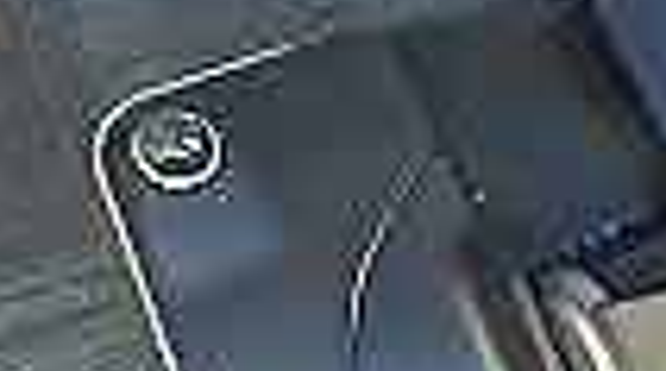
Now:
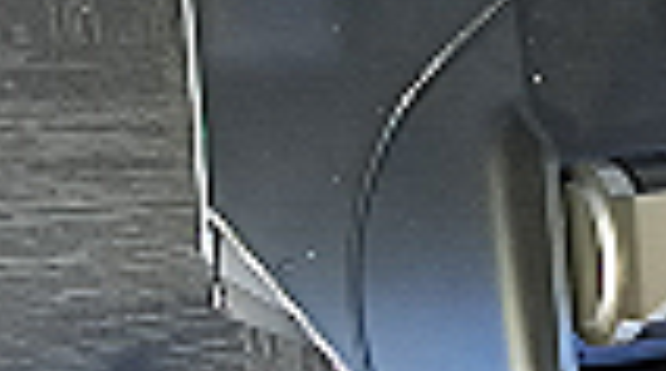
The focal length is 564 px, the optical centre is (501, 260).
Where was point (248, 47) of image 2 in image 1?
[197, 268]
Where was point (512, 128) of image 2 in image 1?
[471, 258]
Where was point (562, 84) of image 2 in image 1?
[505, 195]
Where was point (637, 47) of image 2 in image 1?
[563, 134]
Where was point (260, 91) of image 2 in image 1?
[221, 306]
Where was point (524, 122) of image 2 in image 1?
[481, 249]
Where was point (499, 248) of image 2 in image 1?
out of view
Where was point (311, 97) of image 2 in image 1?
[271, 295]
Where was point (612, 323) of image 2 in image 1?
out of view
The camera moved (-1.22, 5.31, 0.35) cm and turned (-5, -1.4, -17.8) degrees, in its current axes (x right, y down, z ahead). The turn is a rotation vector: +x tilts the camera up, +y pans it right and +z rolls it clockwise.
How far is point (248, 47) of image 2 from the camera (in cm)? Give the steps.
Same point in image 1: (197, 268)
Lens distortion: small
Without the rotation = (197, 268) rotated by (5, 1.4, 17.8) degrees = (231, 129)
Disparity in y = 129 − 47 = 82 px
Pixels from centre = 129 − 260 = -131 px
Depth = (focal length × move down − pixels from centre × move ahead) ÷ disparity = (564 × 5.31 − (-131) × 0.35) ÷ 82 = (2994.84 − (-45.85)) ÷ 82 = 3040.69 ÷ 82 = 37.1 cm
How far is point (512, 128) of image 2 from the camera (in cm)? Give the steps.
Same point in image 1: (471, 258)
Lens distortion: small
Without the rotation = (471, 258) rotated by (5, 1.4, 17.8) degrees = (494, 202)
Disparity in y = 202 − 128 = 74 px
Pixels from centre = 202 − 260 = -58 px
Depth = (focal length × move down − pixels from centre × move ahead) ÷ disparity = (564 × 5.31 − (-58) × 0.35) ÷ 74 = (2994.84 − (-20.3)) ÷ 74 = 3015.14 ÷ 74 = 40.7 cm
